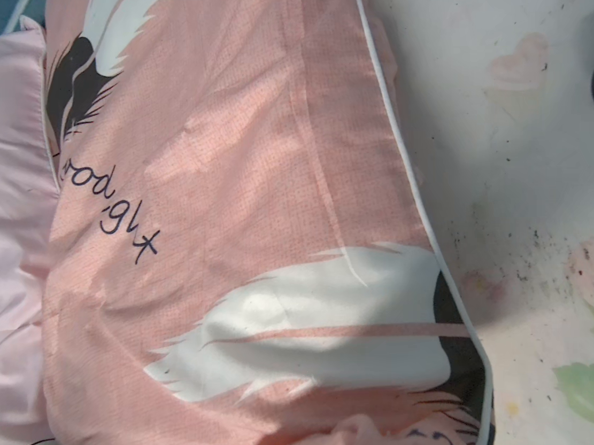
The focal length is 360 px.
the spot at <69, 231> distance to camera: 13.0 inches
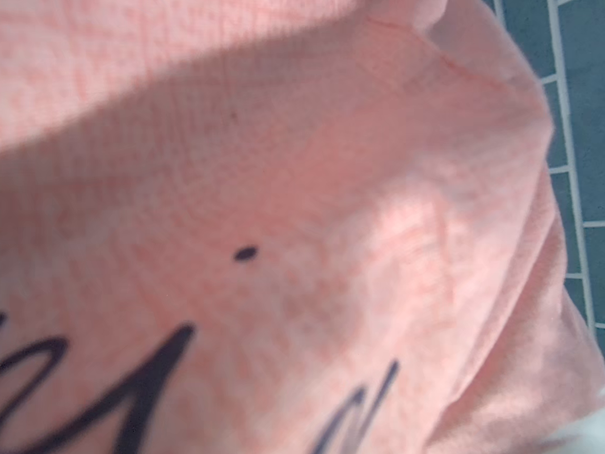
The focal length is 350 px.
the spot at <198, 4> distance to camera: 2.5 inches
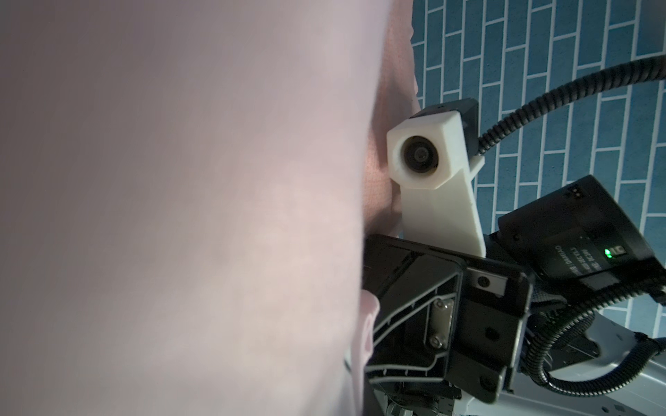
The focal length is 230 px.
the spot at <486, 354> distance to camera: 4.7 inches
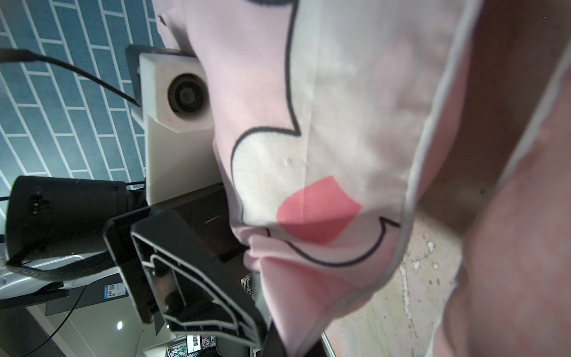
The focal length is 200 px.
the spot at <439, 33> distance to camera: 1.6 inches
